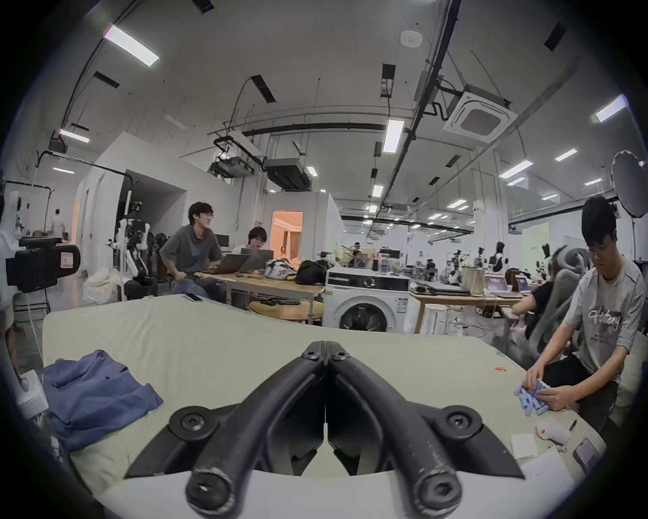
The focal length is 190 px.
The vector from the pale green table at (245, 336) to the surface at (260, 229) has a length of 142.0 centimeters.
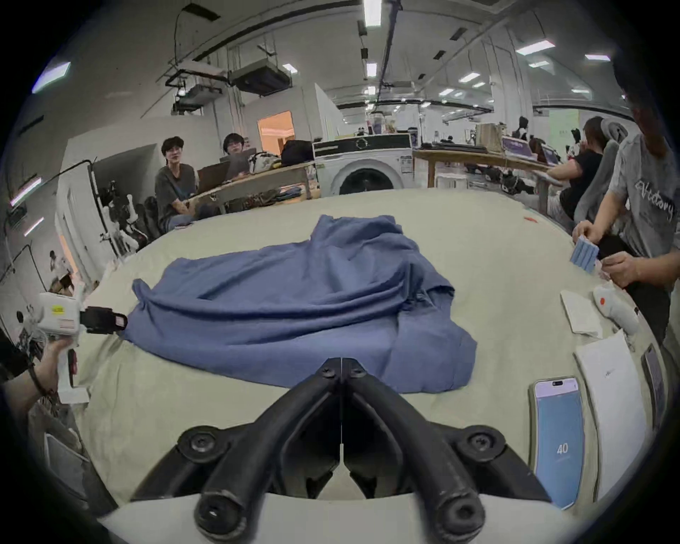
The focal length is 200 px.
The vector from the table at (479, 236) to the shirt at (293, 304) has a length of 41.2 centimeters.
